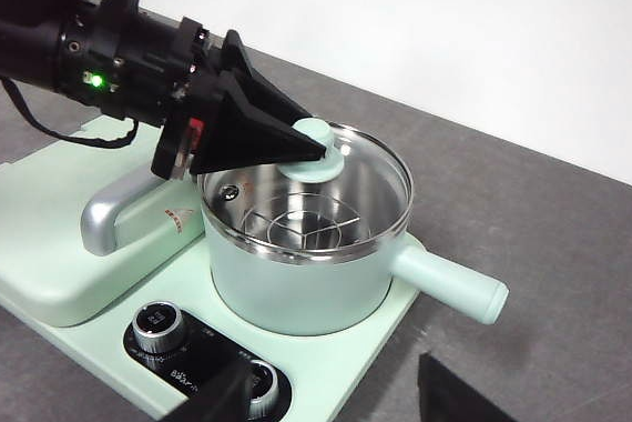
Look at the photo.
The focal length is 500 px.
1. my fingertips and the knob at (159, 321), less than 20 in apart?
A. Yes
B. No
A. Yes
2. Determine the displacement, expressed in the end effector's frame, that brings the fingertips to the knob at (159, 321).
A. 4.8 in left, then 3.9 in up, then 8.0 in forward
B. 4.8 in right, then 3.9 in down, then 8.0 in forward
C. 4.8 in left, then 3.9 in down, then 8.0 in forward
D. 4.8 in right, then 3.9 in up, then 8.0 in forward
C. 4.8 in left, then 3.9 in down, then 8.0 in forward
